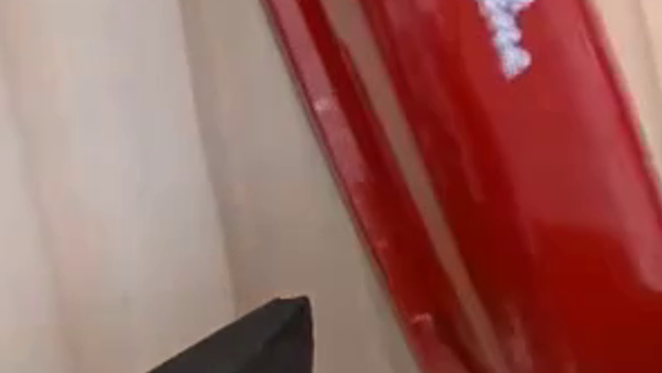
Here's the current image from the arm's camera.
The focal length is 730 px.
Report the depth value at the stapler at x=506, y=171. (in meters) 0.089 meters
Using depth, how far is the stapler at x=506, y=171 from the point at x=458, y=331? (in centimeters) 3.5 centimeters
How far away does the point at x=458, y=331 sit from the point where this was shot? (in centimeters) 11.4 centimeters
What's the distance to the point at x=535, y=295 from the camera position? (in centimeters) 9.0 centimeters
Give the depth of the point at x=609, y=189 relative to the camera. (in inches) 3.6 inches
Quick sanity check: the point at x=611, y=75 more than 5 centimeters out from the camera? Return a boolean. true
